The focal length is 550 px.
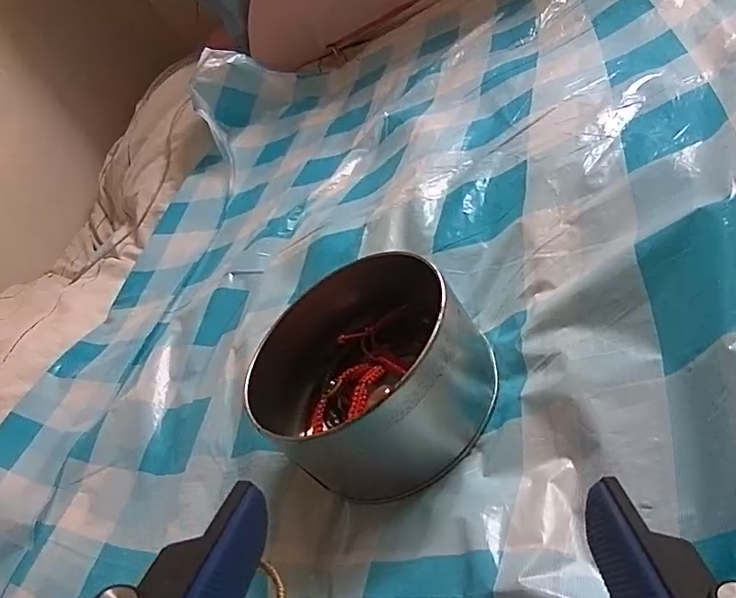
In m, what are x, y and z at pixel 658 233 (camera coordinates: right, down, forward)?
(0.106, -0.026, 0.181)

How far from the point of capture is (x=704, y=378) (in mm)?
139

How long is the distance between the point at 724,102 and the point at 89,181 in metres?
1.015

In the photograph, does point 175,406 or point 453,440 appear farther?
point 175,406

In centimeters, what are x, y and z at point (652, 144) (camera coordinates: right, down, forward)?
(13.1, -7.6, 22.5)

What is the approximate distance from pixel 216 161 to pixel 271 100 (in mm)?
156

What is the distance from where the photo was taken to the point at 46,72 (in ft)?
2.951

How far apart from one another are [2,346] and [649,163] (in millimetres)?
607

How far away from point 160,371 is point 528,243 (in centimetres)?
29.6

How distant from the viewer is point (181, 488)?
305 mm

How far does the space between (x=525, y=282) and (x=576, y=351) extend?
5.3cm

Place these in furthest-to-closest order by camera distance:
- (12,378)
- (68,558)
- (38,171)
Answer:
(38,171), (12,378), (68,558)

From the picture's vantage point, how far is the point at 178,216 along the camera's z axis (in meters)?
0.631

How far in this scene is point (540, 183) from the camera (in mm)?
271

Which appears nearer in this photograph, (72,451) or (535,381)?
(535,381)

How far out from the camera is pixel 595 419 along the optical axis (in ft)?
0.545

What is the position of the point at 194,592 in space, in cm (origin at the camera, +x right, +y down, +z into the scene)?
(-3.0, 4.7, 7.8)

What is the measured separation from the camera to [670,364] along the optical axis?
0.500 feet

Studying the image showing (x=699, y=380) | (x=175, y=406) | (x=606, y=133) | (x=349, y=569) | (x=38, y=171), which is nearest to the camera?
(x=699, y=380)

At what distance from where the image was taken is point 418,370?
7.21 inches

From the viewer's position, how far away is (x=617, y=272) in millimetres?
192

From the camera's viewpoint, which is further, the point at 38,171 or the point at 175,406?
the point at 38,171
